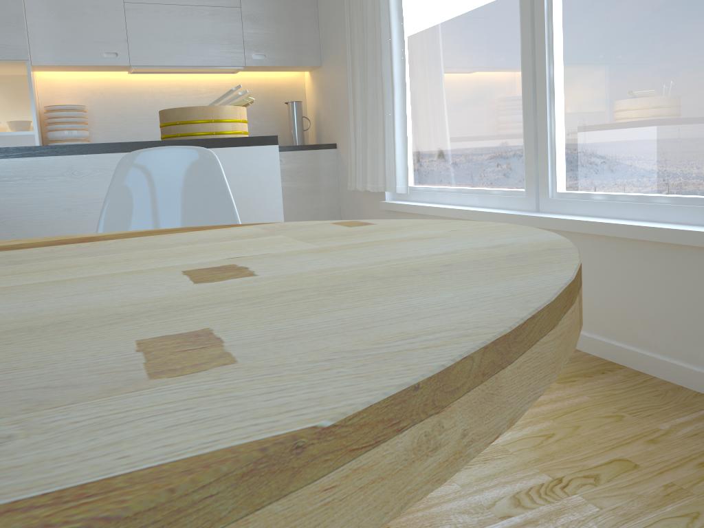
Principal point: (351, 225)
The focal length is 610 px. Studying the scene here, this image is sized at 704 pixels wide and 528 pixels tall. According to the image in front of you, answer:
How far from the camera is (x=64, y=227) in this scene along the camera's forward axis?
2.24 metres

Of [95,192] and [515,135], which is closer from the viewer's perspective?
[95,192]

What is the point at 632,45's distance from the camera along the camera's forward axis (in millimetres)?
2233

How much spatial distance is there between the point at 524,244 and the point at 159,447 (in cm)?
56

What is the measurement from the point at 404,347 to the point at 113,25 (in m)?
4.30

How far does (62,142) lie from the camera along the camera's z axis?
4109mm

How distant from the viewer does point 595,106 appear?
242 cm

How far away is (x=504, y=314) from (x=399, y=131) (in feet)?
10.5

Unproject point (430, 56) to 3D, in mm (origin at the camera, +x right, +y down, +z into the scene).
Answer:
(448, -962, 3464)

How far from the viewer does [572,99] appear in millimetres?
2523

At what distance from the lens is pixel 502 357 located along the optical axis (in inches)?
15.2

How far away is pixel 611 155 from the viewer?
2.37 m

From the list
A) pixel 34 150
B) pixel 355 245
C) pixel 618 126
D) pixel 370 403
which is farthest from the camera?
pixel 618 126

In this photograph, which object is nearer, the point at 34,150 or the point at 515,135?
the point at 34,150

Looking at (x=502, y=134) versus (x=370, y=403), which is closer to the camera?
(x=370, y=403)

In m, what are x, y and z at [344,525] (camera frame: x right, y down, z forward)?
(0.00, 0.14, 0.28)

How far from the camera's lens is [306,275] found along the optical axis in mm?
616

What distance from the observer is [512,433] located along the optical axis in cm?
180

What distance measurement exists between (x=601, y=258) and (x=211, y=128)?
5.38ft

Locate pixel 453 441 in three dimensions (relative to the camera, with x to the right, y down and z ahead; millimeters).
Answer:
(57, 121, 343)

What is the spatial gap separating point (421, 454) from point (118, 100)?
464 centimetres

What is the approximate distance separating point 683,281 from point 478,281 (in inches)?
71.0

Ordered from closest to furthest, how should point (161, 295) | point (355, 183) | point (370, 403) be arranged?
point (370, 403) → point (161, 295) → point (355, 183)
